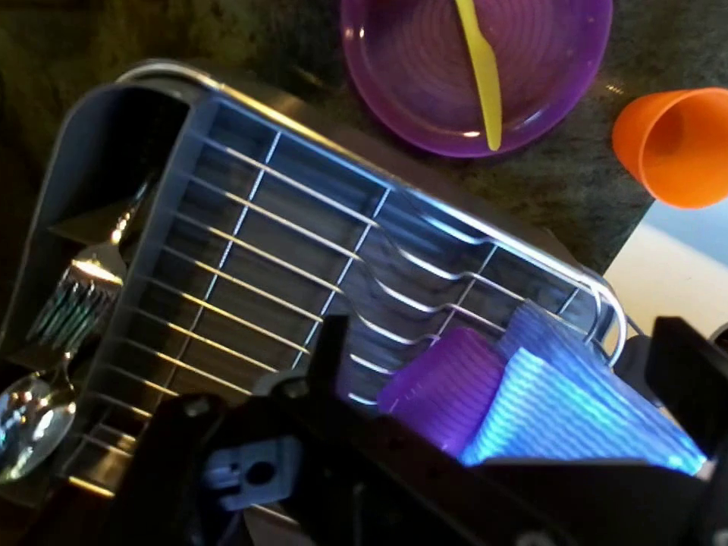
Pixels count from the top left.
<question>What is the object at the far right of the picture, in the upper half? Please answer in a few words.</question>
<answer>An orange cup</answer>
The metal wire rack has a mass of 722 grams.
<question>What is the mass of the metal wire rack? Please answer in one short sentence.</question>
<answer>The metal wire rack has a mass of 722 grams.</answer>
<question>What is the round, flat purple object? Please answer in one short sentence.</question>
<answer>It is a plate.</answer>
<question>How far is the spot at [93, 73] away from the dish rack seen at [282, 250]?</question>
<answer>Straight line: 7.6 inches.</answer>
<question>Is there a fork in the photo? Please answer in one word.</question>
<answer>Yes</answer>
